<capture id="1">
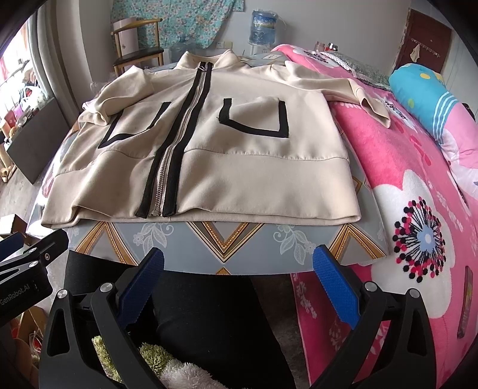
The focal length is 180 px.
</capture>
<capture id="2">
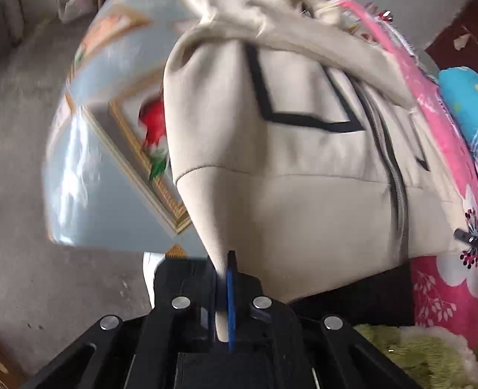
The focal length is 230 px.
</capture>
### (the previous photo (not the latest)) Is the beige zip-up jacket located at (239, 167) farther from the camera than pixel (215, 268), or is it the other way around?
beige zip-up jacket located at (239, 167)

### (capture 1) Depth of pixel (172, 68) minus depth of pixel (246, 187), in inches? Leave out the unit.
10.9

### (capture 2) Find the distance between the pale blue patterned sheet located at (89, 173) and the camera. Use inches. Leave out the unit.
5.5

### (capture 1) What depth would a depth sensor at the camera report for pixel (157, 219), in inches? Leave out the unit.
8.3

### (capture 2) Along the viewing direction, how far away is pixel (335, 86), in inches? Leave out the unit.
9.4

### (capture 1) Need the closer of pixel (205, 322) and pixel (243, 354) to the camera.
pixel (243, 354)

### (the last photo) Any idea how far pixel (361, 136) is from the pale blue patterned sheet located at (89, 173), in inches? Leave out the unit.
9.7

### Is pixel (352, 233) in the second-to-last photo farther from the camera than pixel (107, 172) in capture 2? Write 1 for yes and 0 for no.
1

